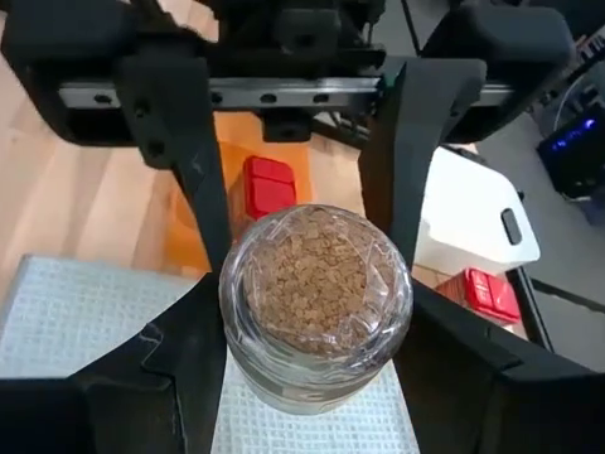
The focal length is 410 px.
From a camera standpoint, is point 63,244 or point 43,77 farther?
point 63,244

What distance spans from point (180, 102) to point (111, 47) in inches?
1.09

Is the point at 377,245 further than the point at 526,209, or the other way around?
the point at 526,209

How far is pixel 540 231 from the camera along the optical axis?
262.2 cm

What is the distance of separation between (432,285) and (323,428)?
0.24 metres

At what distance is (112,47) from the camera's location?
123mm

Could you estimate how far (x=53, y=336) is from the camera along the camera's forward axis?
27.7 cm

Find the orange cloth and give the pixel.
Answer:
(237,159)

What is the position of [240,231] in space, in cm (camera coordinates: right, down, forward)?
(-5.3, 0.4, 34.3)

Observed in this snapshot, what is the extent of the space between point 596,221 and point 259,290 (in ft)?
11.90

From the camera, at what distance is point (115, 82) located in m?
0.12

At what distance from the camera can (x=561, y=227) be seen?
110.00 inches

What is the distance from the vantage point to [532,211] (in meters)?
2.73

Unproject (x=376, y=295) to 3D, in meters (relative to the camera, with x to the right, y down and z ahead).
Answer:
(0.014, 0.013, 0.078)

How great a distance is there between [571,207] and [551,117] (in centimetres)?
86.5

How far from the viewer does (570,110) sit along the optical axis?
11.141ft

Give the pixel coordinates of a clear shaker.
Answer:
(314,296)

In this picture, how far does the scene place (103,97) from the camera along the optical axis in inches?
5.67

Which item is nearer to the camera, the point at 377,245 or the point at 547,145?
the point at 377,245
